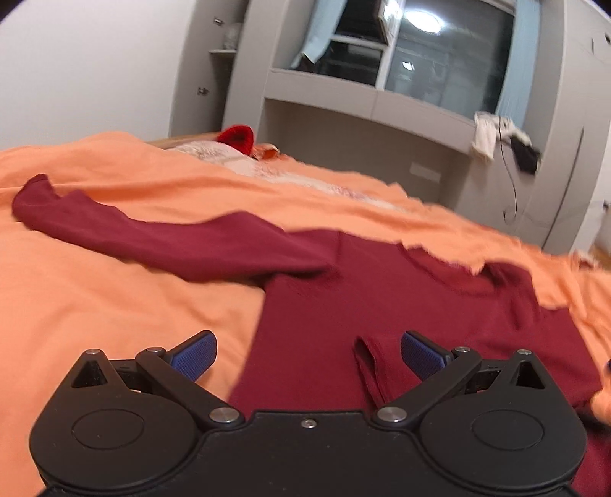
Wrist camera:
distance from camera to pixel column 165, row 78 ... 134.1 centimetres
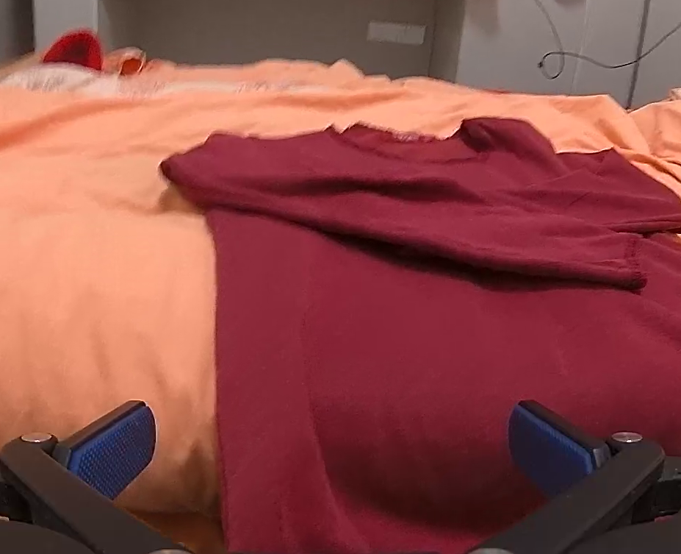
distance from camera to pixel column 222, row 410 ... 22.2 centimetres
